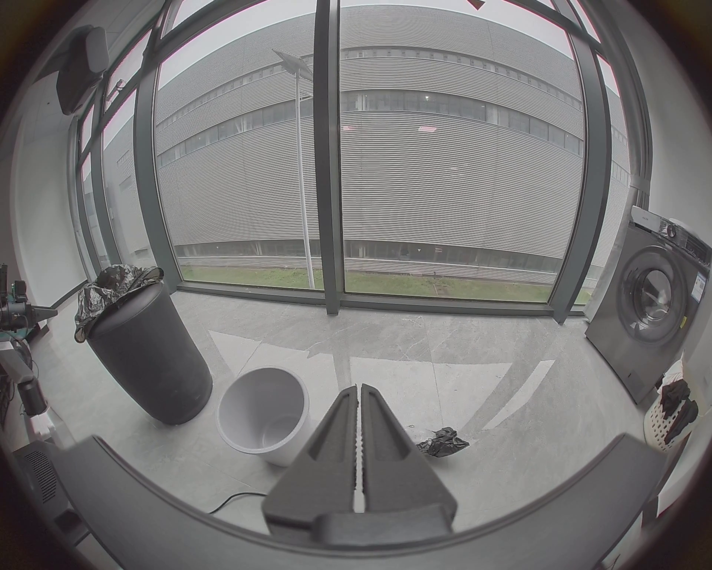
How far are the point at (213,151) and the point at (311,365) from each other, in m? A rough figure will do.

1.25 m

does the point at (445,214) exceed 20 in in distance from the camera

yes

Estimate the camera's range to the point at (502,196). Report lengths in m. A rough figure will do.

0.71 m

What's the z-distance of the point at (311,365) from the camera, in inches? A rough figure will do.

27 in

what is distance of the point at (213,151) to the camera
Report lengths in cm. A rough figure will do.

80 cm

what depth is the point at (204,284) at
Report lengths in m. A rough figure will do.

1.21 m

